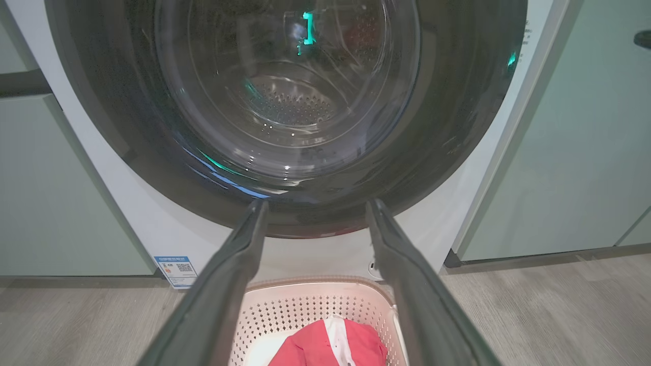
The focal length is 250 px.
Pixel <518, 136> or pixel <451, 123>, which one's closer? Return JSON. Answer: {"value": "pixel <451, 123>"}
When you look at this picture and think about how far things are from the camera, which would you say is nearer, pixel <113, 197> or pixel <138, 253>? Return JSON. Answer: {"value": "pixel <113, 197>"}
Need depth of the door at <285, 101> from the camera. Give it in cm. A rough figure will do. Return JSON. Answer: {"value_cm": 35}
